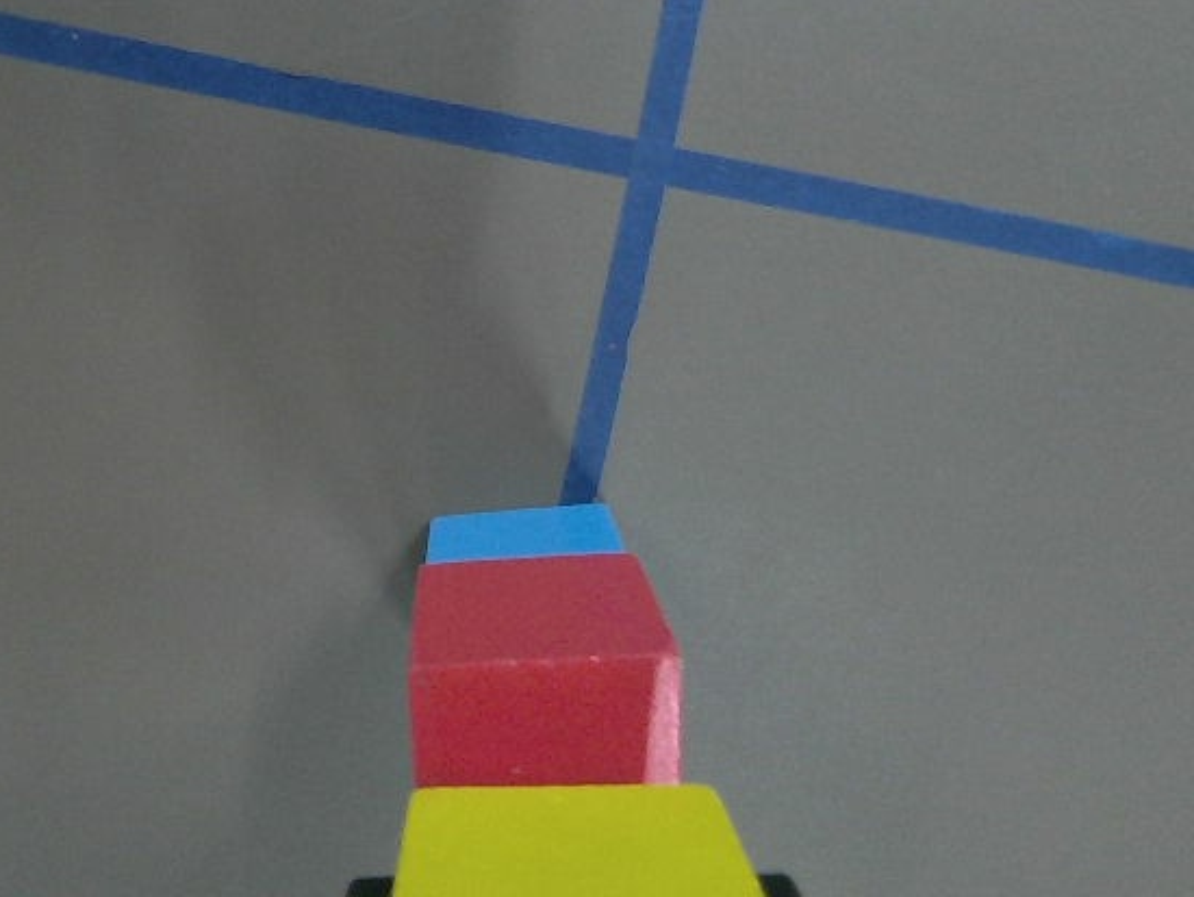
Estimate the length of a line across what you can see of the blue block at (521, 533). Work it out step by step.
Actual size ≈ 4.8 cm
Edges: (429, 539), (618, 528)
Size in the image = √((618 − 429)² + (539 − 528)²) = 189 px
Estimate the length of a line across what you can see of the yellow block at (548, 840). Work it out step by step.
Actual size ≈ 4.8 cm
Edges: (402, 840), (739, 840)
Size in the image = 739 − 402 = 337 px
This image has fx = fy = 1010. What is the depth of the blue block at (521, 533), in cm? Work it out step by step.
Depth = focal length × actual size / size in the image = 1010 × 4.8 / 189 = 25.7 cm
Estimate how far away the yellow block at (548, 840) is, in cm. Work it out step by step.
Depth = focal length × actual size / size in the image = 1010 × 4.8 / 337 = 14.4 cm
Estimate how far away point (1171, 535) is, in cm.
28.7
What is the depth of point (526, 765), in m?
0.191
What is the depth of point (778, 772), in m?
0.296
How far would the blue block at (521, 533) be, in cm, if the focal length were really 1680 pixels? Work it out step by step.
Depth = focal length × actual size / size in the image = 1680 × 4.8 / 189 = 42.7 cm
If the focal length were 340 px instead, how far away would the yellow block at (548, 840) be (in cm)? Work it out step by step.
Depth = focal length × actual size / size in the image = 340 × 4.8 / 337 = 4.8 cm
